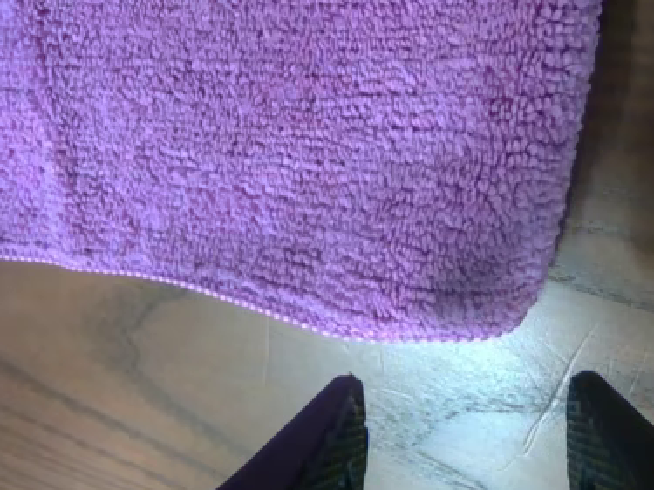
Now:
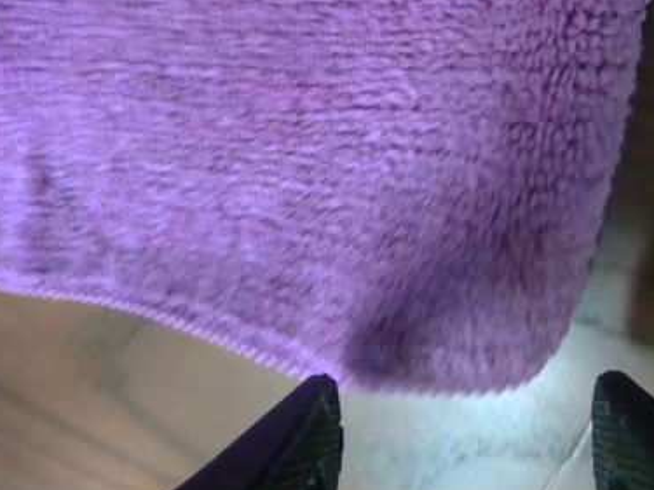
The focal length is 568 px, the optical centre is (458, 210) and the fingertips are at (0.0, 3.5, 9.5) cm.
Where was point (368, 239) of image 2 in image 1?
[372, 206]
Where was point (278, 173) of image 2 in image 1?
[291, 154]
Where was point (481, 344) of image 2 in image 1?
[468, 290]
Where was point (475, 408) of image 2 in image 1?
[463, 365]
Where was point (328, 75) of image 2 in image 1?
[337, 67]
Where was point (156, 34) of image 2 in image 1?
[182, 33]
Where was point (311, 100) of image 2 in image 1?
[320, 89]
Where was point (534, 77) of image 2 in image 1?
[510, 59]
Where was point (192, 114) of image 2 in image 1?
[213, 104]
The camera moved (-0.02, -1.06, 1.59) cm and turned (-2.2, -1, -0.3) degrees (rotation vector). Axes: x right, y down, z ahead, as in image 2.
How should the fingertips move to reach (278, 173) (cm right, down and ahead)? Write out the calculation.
Same point in image 1: (291, 154)
Lens distortion: small
Without the rotation = (291, 154) rotated by (2.2, 1, 0.3) degrees = (301, 131)
Disparity in y = 131 - 173 = -42 px
Pixels from centre = 131 - 210 = -79 px
Depth = (focal length * move down - pixels from centre * move ahead) / disparity = (568 * (-1.06) - (-79) * 1.59) / (-42) = (-602.08 - (-125.61)) / (-42) = -476.47 / (-42) = 11.3 cm
Right of the camera = (x - centre x) * depth / focal length = (278 - 458) * 11.3 / 568 = -3.6 cm
Down from the camera = (y - centre y) * depth / focal length = (173 - 210) * 11.3 / 568 = -0.7 cm
From the fingertips = (right, down, depth) - fingertips = (-3.6, -0.7, 11.3) - (0.0, 3.5, 9.5) = (-3.6, -4.2, 1.8) cm
Between the fingers? no
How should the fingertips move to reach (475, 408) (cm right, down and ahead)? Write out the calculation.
Same point in image 1: (463, 365)
Lens distortion: small
Without the rotation = (463, 365) rotated by (2.2, 1, 0.3) degrees = (472, 342)
Disparity in y = 342 - 408 = -66 px
Pixels from centre = 342 - 210 = 132 px
Depth = (focal length * move down - pixels from centre * move ahead) / disparity = (568 * (-1.06) - 132 * 1.59) / (-66) = (-602.08 - 209.88) / (-66) = -811.96 / (-66) = 12.3 cm
Right of the camera = (x - centre x) * depth / focal length = (475 - 458) * 12.3 / 568 = 0.4 cm
Down from the camera = (y - centre y) * depth / focal length = (408 - 210) * 12.3 / 568 = 4.3 cm
From the fingertips = (right, down, depth) - fingertips = (0.4, 4.3, 12.3) - (0.0, 3.5, 9.5) = (0.4, 0.8, 2.8) cm
Between the fingers? no
